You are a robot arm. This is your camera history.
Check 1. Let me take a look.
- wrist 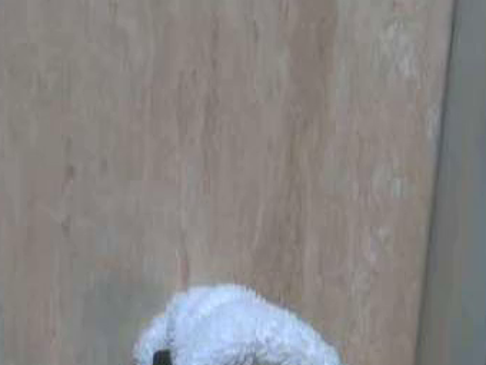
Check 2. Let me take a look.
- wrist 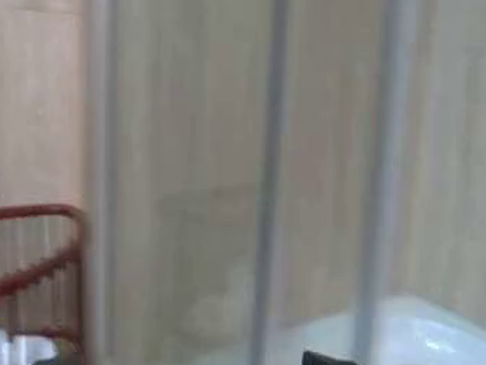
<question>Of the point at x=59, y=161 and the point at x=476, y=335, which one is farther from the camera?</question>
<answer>Of the point at x=476, y=335 and the point at x=59, y=161, the camera is farther from the point at x=476, y=335.</answer>
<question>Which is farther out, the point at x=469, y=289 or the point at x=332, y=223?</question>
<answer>Out of the point at x=469, y=289 and the point at x=332, y=223, the one further from the camera is the point at x=469, y=289.</answer>
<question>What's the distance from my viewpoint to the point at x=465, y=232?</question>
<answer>The z-distance from the camera to the point at x=465, y=232 is 111.5 cm.</answer>
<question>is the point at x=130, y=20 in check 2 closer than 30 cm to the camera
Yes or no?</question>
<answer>no</answer>
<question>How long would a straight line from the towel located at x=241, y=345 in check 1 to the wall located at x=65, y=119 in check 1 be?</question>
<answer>A straight line from the towel located at x=241, y=345 in check 1 to the wall located at x=65, y=119 in check 1 would be 9.7 cm long.</answer>
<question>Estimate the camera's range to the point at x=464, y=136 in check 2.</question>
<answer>The estimated depth of the point at x=464, y=136 in check 2 from the camera is 112.0 cm.</answer>
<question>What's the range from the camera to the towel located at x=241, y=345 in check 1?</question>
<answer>The estimated depth of the towel located at x=241, y=345 in check 1 from the camera is 14.4 cm.</answer>
